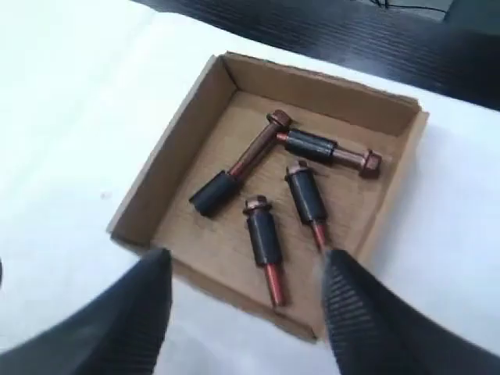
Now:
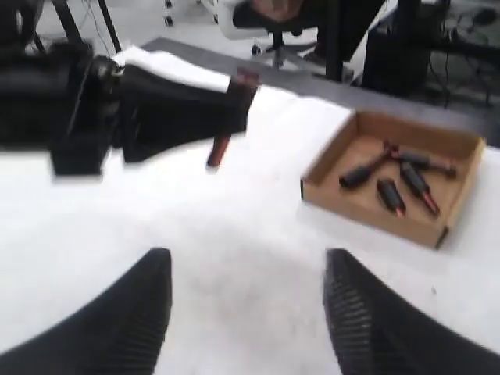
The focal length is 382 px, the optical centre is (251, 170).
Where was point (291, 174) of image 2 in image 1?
[127, 189]
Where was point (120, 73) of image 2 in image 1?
moved
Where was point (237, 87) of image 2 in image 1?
moved
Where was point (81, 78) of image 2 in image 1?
moved
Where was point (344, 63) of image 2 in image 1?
out of view
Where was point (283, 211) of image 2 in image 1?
[109, 269]
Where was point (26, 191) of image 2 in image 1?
out of view
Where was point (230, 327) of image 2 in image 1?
out of view
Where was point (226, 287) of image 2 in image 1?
out of view
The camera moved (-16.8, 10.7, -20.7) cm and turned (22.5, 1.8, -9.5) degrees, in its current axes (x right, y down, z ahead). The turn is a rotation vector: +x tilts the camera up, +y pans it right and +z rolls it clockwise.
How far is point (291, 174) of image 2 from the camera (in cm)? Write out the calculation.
Same point in image 1: (127, 189)
Lens distortion: small
With the camera's turn undone = (127, 189) rotated by (-22.5, -1.8, 9.5) degrees = (86, 326)
Parallax in x = 86 − 291 = -205 px
Pixels from centre = 86 − 251 = -165 px
Depth = (focal length × move right − pixels from centre × move ahead) ÷ parallax = (382 × (-16.8) − (-165) × (-20.7)) ÷ (-205) = (-6417.6 − 3415.5) ÷ (-205) = -9833.1 ÷ (-205) = 48.0 cm
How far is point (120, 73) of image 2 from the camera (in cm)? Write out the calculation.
Same point in image 1: it moved, so can't triangulate
Depth by eye ≈ 20.7 cm
